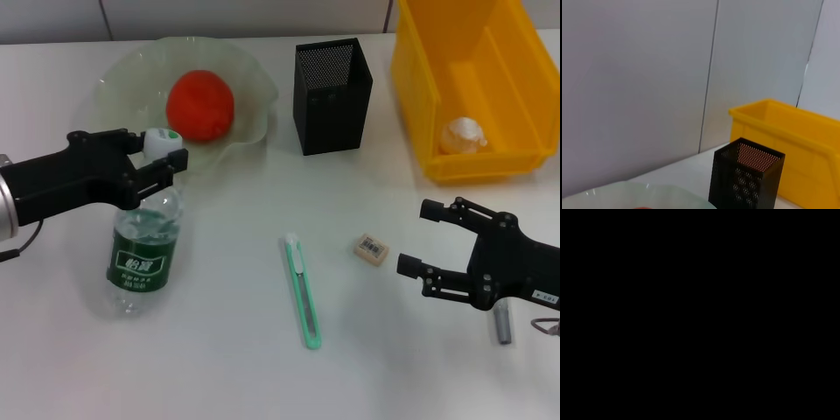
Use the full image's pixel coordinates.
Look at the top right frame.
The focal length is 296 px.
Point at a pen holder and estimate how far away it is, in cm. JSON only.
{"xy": [747, 191], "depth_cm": 36.4}
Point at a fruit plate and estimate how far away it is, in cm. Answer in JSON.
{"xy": [689, 202], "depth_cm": 37.7}
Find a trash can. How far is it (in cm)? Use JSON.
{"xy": [805, 152], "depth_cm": 44.5}
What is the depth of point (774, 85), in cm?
75.2
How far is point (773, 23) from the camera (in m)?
0.657
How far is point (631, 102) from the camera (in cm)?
44.9
